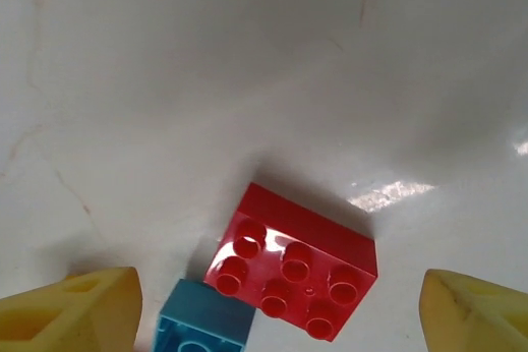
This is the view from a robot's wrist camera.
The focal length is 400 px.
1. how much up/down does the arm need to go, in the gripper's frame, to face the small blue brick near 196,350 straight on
5.9 cm down.
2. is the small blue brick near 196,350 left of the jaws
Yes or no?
Yes.
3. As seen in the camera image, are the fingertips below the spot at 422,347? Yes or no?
No.
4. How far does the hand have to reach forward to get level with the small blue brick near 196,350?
Estimated 2.6 cm.
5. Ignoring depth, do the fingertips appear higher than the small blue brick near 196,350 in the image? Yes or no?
Yes.
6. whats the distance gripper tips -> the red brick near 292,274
Roughly 2.8 cm.
